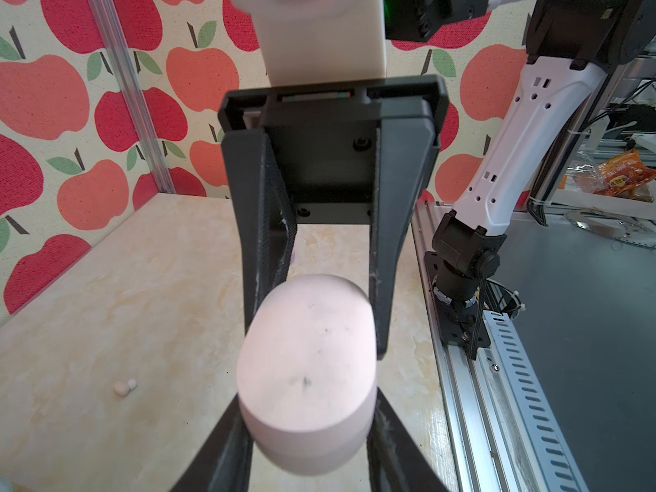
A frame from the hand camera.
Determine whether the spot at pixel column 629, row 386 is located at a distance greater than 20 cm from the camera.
Yes.
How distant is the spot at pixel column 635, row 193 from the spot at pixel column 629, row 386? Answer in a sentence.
The distance separating the spot at pixel column 629, row 386 and the spot at pixel column 635, row 193 is roughly 53.5 cm.
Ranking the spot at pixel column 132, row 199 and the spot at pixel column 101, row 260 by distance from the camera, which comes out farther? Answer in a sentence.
Ranking the spot at pixel column 132, row 199 and the spot at pixel column 101, row 260 by depth, the farther comes out as the spot at pixel column 132, row 199.
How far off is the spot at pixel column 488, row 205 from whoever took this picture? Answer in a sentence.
The photo places the spot at pixel column 488, row 205 at a depth of 37.0 cm.
